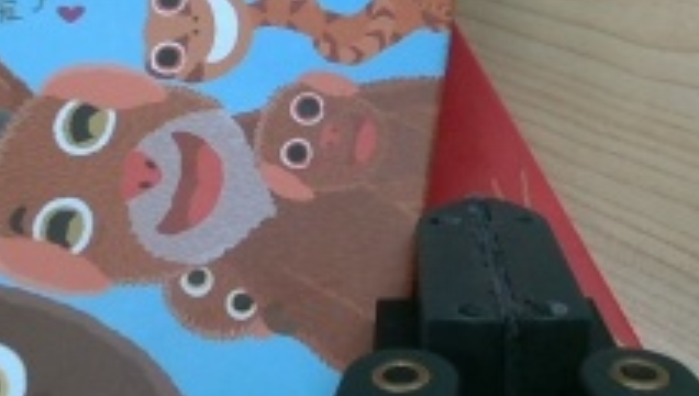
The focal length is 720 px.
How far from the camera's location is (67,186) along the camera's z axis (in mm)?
91

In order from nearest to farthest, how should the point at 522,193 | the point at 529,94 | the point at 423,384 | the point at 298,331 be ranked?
the point at 423,384 → the point at 298,331 → the point at 522,193 → the point at 529,94

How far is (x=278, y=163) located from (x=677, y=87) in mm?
94

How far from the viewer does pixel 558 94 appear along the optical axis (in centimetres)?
14.8

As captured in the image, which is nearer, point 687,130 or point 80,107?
point 80,107

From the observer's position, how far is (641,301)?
0.123 m

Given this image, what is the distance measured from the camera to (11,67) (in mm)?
95

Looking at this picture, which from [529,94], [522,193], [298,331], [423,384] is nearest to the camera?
[423,384]

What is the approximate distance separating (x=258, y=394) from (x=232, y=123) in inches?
1.34

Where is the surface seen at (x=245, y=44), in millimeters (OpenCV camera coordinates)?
(-13, -20, 96)

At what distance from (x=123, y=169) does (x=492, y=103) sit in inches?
2.86

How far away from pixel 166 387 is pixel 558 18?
119 millimetres

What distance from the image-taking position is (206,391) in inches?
3.27

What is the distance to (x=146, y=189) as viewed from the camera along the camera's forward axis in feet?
0.299

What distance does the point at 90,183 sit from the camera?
9.1 cm

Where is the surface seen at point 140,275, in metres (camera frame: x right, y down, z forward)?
(-0.025, 0.009, 0.088)

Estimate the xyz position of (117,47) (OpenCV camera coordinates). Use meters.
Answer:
(-0.030, -0.019, 0.096)

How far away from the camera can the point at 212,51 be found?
3.78 inches

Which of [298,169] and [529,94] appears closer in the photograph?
[298,169]

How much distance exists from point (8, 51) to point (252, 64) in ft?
0.101

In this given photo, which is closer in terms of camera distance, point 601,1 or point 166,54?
point 166,54

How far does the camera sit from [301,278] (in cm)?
8.9
